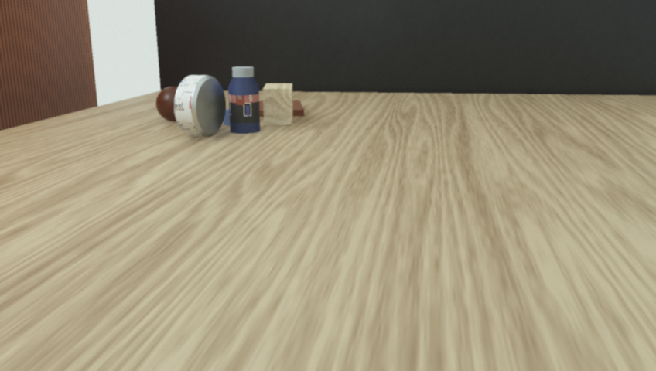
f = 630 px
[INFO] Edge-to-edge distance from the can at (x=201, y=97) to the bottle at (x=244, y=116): 5 millimeters
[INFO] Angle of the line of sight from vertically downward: 75 degrees
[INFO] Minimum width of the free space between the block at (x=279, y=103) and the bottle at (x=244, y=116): 31 millimeters
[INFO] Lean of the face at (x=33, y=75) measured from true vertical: 0 degrees
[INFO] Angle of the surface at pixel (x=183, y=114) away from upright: 9 degrees
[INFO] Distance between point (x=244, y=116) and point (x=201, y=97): 75 millimeters
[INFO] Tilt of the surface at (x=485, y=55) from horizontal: 90 degrees
